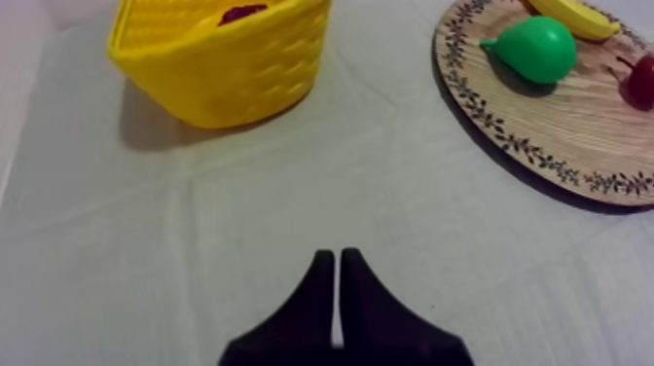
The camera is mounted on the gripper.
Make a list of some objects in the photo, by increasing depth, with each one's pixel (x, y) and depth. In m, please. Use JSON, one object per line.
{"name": "yellow basket", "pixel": [255, 67], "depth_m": 0.270}
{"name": "green toy pear", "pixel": [541, 50], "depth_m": 0.277}
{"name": "round wooden plate", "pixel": [579, 134], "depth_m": 0.286}

